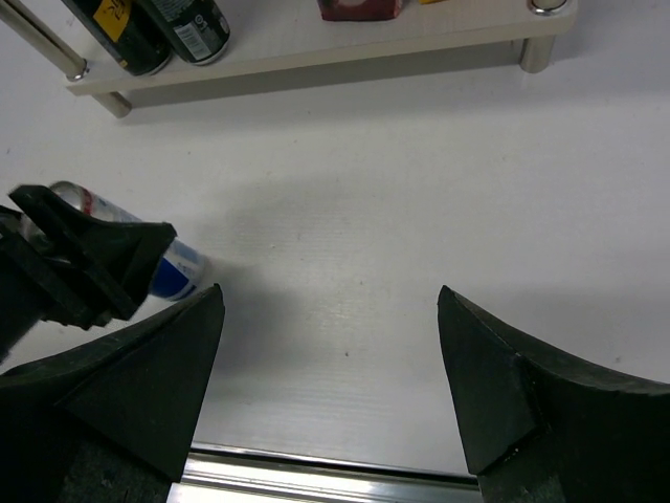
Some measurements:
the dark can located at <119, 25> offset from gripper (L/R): 192 millimetres left
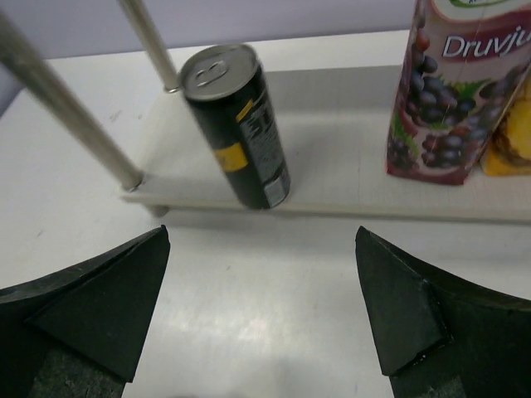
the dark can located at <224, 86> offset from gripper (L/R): 26 millimetres left
